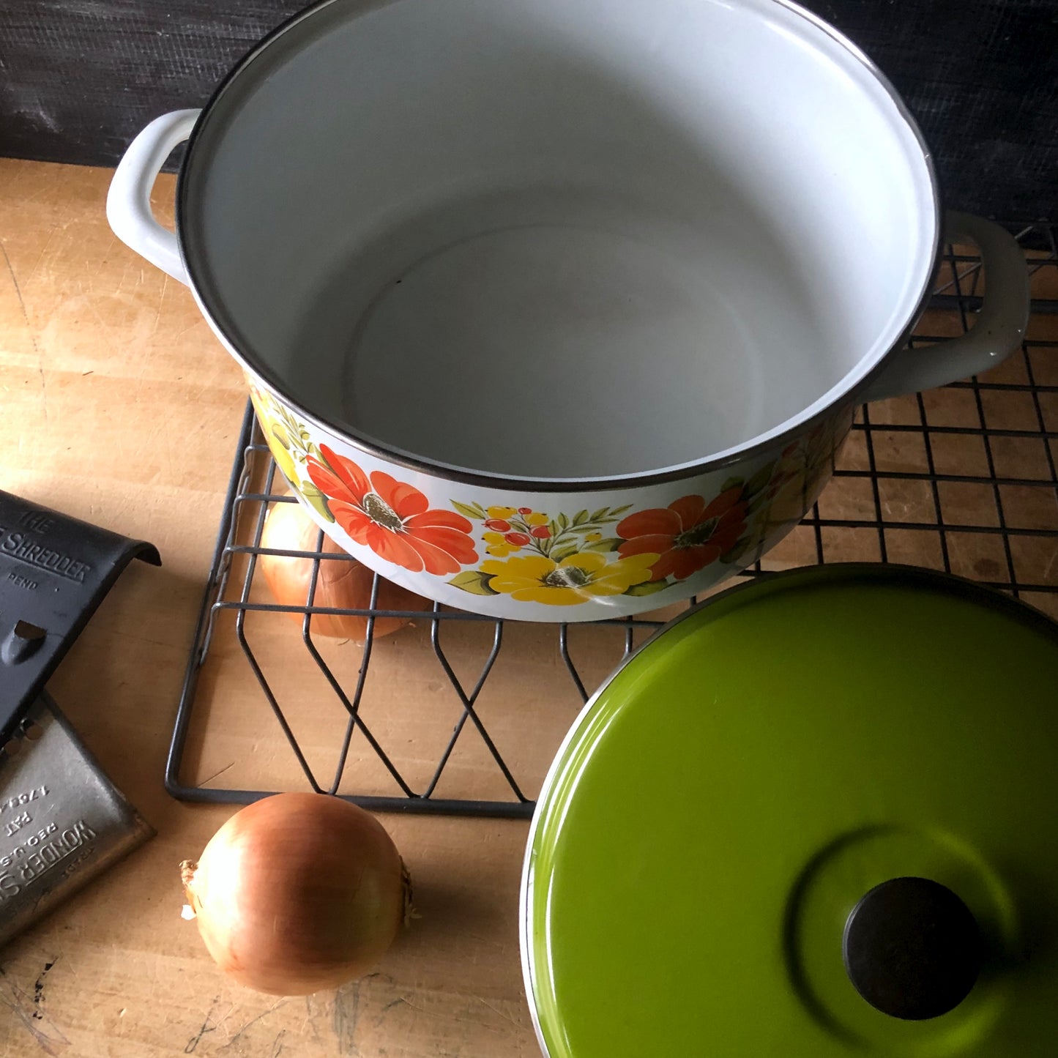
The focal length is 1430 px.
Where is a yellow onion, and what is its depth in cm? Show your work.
Location: (297, 893)
Endpoints: (192, 908), (408, 878)
Size in pixels = sqrt((408 - 192)**2 + (908 - 878)**2) = 218 px
Actual size ~ 8.3 cm
Distance = focal length * actual size / size in pixels = 1430 * 8.3 / 218 = 54.4 cm
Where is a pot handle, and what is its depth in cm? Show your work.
Location: (986, 326)
Endpoints: (898, 396), (1015, 244)
Size in pixels = sqrt((1015 - 898)**2 + (396 - 244)**2) = 192 px
Actual size ~ 6.5 cm
Distance = focal length * actual size / size in pixels = 1430 * 6.5 / 192 = 48.4 cm
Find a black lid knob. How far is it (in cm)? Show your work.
Location: (912, 948)
Endpoints: (881, 884), (943, 1012)
Size in pixels = sqrt((943 - 881)**2 + (1012 - 884)**2) = 142 px
Actual size ~ 4.3 cm
Distance = focal length * actual size / size in pixels = 1430 * 4.3 / 142 = 43.3 cm
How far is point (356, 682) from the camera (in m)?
0.643
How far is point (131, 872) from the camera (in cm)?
60.0
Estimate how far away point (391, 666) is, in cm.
64.8
